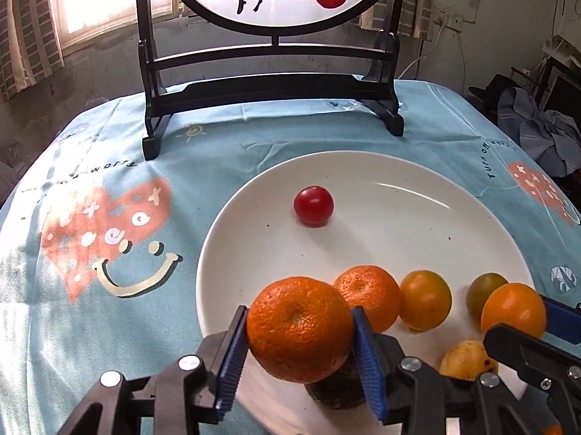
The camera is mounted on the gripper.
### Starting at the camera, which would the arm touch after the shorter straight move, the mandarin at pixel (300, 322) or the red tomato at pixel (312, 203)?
the mandarin

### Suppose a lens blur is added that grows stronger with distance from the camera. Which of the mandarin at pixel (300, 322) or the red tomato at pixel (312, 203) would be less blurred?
the mandarin

